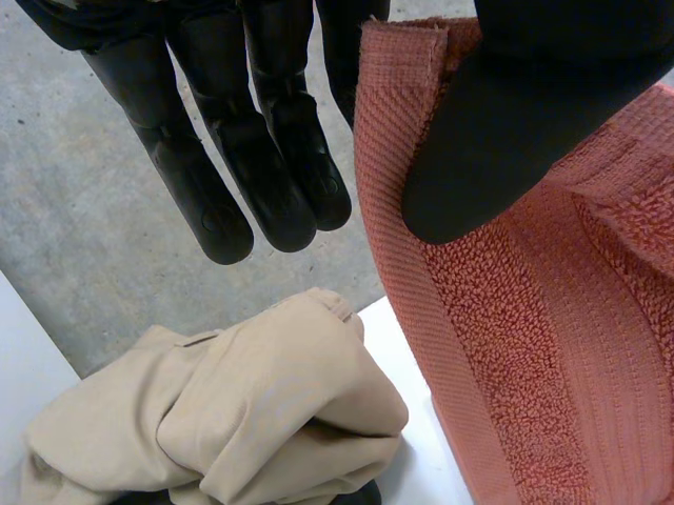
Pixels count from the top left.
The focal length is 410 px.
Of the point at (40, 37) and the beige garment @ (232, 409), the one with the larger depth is the point at (40, 37).
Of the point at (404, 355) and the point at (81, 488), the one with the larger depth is the point at (404, 355).
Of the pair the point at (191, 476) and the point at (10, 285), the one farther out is the point at (10, 285).
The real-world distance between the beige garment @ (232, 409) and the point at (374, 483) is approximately 12.9 cm.
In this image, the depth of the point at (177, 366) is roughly 29.1 cm.
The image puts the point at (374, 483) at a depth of 28.7 cm.
